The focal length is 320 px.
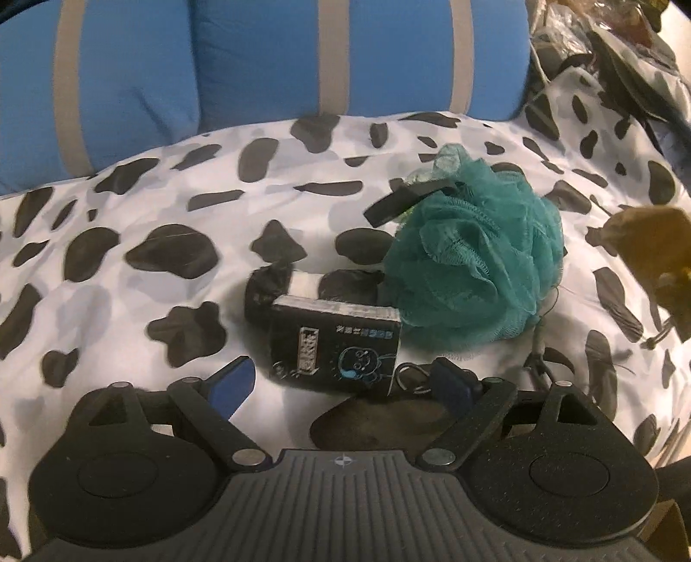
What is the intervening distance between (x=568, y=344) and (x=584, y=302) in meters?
0.06

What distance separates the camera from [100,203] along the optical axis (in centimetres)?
31.1

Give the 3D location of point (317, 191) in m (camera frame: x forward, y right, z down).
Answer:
(0.310, -0.026, -0.097)

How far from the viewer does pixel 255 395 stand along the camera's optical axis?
182mm

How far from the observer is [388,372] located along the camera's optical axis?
178 mm

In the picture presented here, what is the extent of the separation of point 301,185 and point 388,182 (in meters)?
0.09

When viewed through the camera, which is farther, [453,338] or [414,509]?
[453,338]

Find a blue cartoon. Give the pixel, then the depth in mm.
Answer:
(360, 364), 177 mm

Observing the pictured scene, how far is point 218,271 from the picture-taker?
25.1 centimetres

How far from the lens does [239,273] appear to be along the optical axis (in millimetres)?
250

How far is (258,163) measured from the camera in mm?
350

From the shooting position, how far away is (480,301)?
0.16 m

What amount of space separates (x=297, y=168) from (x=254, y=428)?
0.29m

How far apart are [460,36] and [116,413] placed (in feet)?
1.95

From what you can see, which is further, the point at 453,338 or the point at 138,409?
the point at 453,338

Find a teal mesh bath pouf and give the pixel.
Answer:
[471,264]

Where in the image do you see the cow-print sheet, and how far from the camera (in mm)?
[130,180], 331 mm

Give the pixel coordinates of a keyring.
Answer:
[413,377]

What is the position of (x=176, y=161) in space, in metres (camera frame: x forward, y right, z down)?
(0.348, -0.213, -0.161)

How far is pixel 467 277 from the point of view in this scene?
0.16 m

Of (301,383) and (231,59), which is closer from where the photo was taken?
(301,383)
